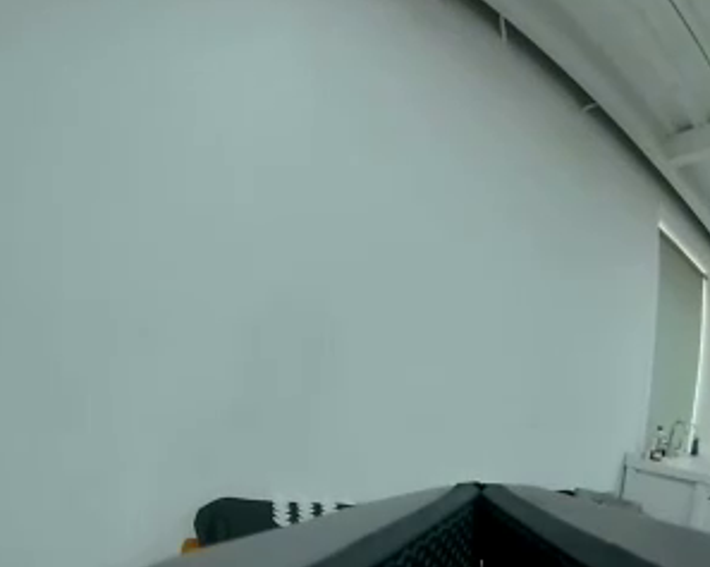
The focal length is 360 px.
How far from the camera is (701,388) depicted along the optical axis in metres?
2.13

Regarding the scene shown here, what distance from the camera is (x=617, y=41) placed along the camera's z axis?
1316 mm

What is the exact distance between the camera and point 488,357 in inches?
47.60

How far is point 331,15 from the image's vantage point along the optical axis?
3.839 feet

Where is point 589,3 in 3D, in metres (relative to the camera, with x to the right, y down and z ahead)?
(0.969, -1.375, 1.224)

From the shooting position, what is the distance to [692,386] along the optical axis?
2.14 meters

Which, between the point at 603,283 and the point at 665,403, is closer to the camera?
the point at 603,283

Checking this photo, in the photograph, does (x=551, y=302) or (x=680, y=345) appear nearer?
(x=551, y=302)

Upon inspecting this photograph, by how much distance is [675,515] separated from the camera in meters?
1.05

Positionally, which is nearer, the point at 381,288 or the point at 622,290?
the point at 381,288

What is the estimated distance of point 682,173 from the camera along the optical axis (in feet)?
5.73

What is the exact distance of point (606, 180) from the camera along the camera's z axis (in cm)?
163.8

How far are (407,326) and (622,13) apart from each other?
1772 mm

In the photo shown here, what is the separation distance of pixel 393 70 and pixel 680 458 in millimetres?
2538

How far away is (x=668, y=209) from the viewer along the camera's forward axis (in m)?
1.93

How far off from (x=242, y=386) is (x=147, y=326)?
275mm

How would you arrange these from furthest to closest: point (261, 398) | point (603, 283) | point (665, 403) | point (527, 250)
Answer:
1. point (665, 403)
2. point (603, 283)
3. point (527, 250)
4. point (261, 398)

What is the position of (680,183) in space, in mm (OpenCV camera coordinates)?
(2126, -764, 1744)

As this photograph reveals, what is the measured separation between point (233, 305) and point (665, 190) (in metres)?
2.83

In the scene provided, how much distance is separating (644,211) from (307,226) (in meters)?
2.07

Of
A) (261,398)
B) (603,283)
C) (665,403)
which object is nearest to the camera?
(261,398)

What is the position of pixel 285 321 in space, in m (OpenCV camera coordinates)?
(-0.187, 0.101, 1.005)

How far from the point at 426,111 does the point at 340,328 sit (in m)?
0.84
